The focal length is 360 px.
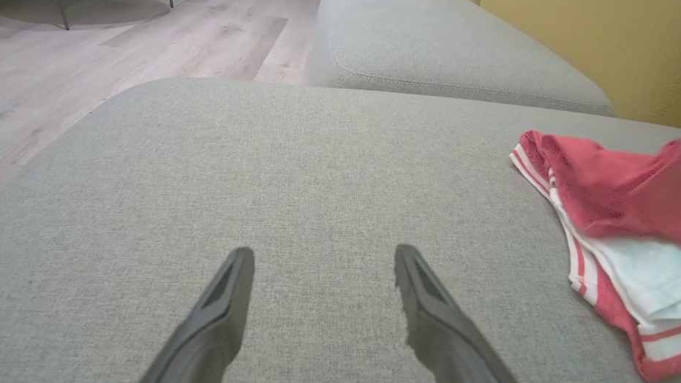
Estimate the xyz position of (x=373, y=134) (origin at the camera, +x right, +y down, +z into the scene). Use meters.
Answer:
(0.030, -0.052, 0.341)

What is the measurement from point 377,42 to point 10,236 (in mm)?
644

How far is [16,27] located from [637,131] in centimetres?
237.1

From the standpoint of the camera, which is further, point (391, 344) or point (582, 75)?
point (582, 75)

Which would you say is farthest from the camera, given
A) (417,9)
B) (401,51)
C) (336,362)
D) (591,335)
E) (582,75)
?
(417,9)

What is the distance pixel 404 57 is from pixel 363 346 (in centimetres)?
58.9

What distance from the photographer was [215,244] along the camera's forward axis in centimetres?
21.1

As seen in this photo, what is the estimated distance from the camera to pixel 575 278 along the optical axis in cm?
21.9

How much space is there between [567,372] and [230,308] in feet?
0.606

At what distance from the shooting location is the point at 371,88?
2.071 feet

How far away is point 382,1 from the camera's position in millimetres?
1027

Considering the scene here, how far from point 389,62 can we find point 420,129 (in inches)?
12.98

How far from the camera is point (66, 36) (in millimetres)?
1616

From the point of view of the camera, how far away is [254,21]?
7.213ft

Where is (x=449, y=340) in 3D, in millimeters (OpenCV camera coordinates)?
(22, 30, 71)

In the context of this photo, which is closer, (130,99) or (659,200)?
(659,200)

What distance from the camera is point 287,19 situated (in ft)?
7.618

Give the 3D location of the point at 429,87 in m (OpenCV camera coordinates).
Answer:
(0.151, -0.176, 0.634)

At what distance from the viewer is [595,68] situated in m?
0.815

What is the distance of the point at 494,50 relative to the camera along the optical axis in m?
0.743

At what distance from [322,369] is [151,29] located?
2.117m

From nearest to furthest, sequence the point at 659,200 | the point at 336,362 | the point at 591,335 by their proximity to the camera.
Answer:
the point at 336,362
the point at 591,335
the point at 659,200

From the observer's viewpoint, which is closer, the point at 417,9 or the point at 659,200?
the point at 659,200
